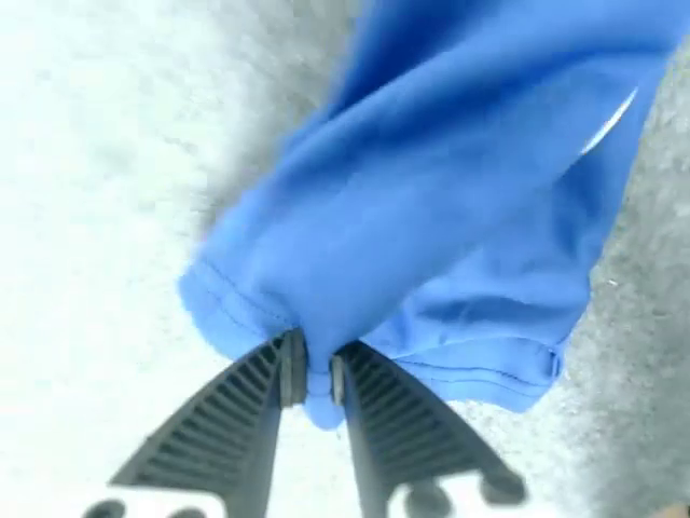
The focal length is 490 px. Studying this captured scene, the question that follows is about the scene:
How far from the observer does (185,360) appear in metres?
0.24

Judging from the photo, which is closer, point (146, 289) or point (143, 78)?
point (143, 78)

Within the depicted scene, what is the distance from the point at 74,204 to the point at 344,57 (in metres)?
0.14

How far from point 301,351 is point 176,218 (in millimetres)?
123

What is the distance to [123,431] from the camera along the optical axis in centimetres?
25.9

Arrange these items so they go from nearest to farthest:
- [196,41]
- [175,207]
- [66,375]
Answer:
[196,41], [175,207], [66,375]

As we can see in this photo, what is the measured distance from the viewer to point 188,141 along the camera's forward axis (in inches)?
8.24

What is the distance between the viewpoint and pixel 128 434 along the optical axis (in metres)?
0.26

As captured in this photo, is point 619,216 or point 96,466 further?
point 96,466

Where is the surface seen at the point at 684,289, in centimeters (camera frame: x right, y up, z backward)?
(14.3, -1.2, -20.5)

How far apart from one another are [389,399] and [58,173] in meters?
0.19

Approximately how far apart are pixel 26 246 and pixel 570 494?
0.945 ft

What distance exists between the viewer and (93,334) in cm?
24.4

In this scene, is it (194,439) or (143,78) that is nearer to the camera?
(194,439)

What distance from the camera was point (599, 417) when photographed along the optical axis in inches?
8.88

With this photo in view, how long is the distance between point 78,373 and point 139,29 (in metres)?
0.17

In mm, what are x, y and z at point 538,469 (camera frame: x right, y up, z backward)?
(94, -101, -236)

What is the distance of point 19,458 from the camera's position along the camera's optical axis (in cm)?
27.3

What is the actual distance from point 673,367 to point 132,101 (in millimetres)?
261

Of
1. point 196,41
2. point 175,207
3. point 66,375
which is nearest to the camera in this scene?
point 196,41

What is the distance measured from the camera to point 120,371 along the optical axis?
248mm

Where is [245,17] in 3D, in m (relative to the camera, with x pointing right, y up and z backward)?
(-0.038, 0.095, -0.191)

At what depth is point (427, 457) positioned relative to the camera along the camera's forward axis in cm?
8.6
